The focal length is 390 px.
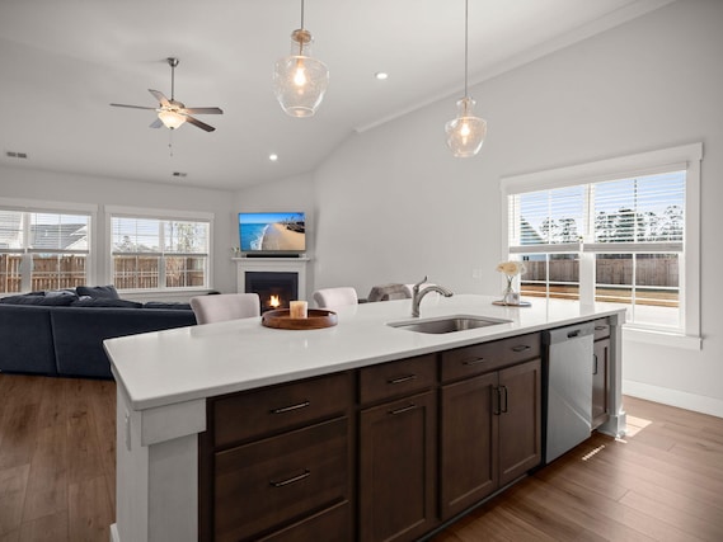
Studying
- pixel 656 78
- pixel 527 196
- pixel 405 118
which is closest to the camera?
pixel 656 78

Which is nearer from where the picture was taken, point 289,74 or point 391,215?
point 289,74

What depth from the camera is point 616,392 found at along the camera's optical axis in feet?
8.98

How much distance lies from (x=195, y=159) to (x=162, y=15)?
330cm

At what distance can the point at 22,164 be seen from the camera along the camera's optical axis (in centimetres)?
587

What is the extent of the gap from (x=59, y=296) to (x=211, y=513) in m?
4.02

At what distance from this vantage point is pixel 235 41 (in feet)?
12.3

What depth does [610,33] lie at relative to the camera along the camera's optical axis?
361 centimetres

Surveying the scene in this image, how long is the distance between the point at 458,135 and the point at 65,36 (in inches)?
147

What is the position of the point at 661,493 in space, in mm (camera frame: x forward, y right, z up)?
(2080, 1556, -1156)

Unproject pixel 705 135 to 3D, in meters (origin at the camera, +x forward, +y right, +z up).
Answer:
(3.12, 2.67, 1.06)

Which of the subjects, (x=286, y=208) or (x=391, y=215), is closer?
(x=391, y=215)

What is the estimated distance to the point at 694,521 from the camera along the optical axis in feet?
6.11

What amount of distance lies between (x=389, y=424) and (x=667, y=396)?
316cm

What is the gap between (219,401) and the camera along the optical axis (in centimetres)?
104

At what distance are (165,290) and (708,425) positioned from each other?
770 cm

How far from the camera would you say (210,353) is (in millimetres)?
1357

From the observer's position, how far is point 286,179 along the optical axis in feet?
25.4

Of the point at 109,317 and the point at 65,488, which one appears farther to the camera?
the point at 109,317

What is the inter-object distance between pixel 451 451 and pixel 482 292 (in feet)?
10.7

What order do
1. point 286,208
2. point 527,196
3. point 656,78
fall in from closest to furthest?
point 656,78 < point 527,196 < point 286,208

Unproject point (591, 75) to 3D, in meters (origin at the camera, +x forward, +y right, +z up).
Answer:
(3.73, 2.15, 1.83)

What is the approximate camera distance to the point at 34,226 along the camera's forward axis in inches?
244
